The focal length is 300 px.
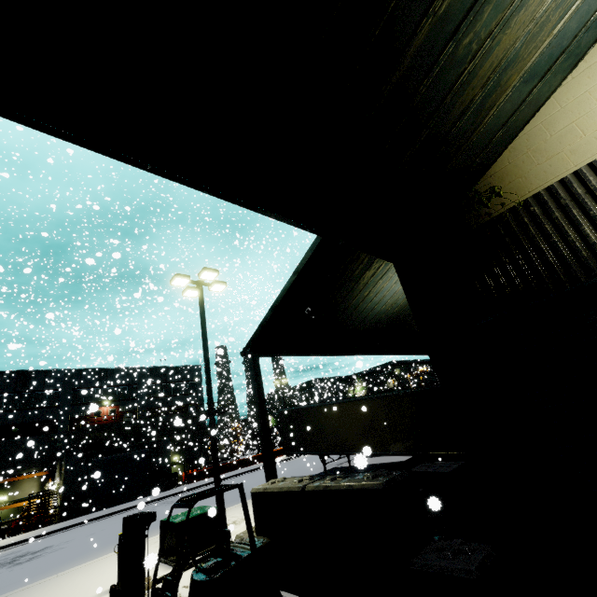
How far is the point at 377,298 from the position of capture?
11.0 metres

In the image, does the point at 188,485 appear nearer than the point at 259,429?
No

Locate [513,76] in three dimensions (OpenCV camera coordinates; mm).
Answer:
(2845, -2931, 3949)

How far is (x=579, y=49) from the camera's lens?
4145mm

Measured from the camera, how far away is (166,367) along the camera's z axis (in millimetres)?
43125

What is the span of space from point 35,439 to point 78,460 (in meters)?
9.04

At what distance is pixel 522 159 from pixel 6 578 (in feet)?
73.1

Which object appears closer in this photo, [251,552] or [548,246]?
[548,246]

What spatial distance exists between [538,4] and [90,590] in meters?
15.0

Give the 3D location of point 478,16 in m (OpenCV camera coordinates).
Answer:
(1.92, -3.02, 3.19)

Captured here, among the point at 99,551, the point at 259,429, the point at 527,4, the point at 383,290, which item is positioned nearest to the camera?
the point at 527,4

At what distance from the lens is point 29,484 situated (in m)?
29.6

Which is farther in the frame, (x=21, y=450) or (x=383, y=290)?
(x=21, y=450)

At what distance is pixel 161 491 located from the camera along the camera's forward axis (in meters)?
29.6

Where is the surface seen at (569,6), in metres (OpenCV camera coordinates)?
(3.28, -3.53, 3.61)

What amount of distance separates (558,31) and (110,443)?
149ft

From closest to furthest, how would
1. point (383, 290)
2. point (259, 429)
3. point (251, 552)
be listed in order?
point (251, 552)
point (259, 429)
point (383, 290)

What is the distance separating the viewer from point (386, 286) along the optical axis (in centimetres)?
1071

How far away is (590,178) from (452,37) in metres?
2.76

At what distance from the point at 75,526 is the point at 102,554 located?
13.2 m

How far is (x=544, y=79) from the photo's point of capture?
4227 mm

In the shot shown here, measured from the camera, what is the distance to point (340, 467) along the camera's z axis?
19.2 metres

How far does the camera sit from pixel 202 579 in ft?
16.2
